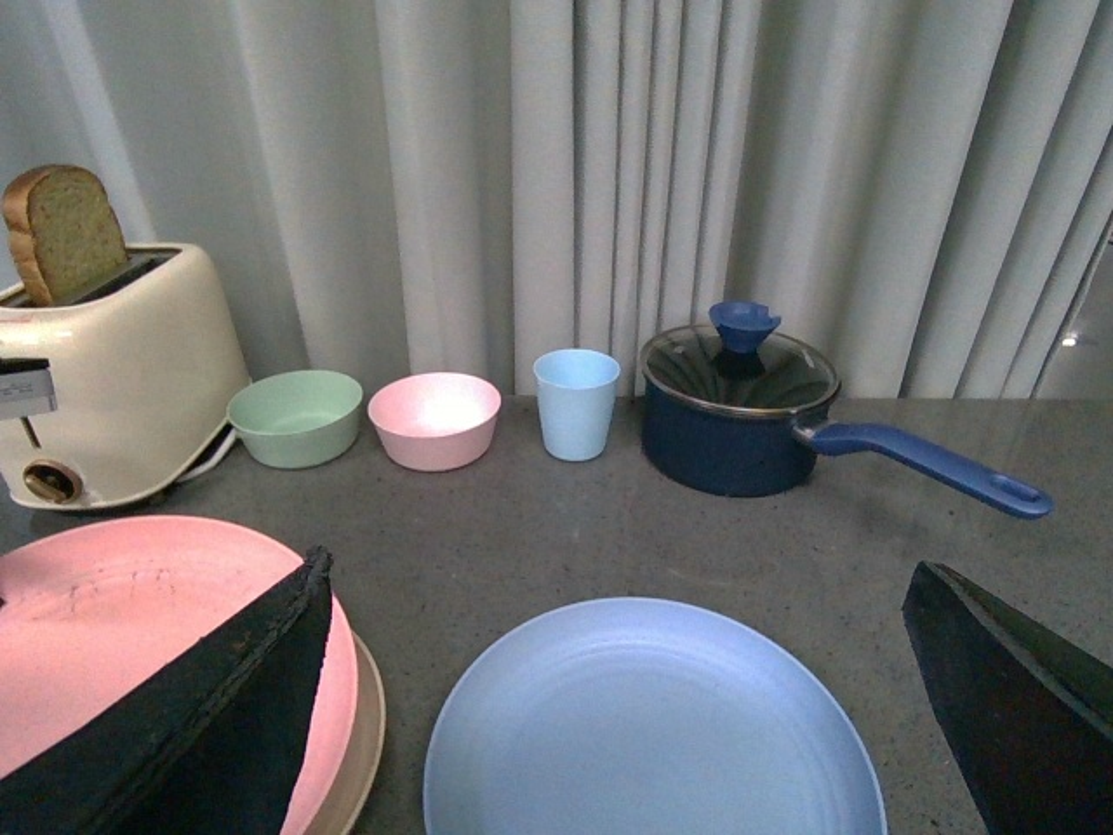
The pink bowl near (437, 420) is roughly 11.1 cm across.
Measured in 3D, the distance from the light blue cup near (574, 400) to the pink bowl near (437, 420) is 15.1 cm.
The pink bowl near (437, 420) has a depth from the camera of 65.6 cm.
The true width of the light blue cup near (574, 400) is 6.4 cm.
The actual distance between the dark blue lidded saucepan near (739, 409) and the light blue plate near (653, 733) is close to 25.0 cm.
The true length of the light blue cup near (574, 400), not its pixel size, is 10.4 cm.
